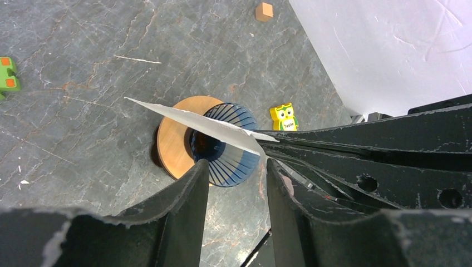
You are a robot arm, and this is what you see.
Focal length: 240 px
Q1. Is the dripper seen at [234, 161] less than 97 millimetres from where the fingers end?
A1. no

